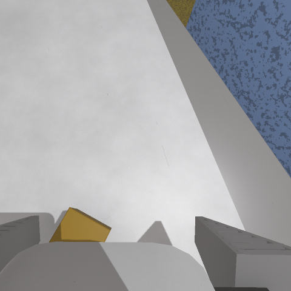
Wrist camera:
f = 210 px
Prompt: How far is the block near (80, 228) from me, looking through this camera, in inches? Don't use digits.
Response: six inches

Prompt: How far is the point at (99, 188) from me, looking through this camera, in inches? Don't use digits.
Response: eight inches

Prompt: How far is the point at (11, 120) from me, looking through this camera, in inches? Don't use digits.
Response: eight inches

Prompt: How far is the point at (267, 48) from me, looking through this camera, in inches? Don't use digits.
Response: twenty-one inches

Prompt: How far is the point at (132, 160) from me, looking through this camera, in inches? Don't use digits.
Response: eight inches

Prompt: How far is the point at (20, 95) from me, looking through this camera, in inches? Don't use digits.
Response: nine inches

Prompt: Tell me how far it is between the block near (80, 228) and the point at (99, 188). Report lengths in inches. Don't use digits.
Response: two inches

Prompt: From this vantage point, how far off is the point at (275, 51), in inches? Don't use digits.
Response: twenty inches

